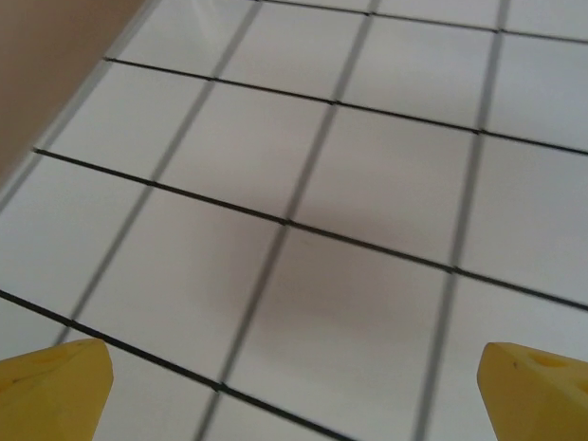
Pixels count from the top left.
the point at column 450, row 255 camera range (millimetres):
213
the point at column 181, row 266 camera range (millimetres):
228
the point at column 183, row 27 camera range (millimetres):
330
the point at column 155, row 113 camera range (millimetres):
287
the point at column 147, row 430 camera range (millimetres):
189
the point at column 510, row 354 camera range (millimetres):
81
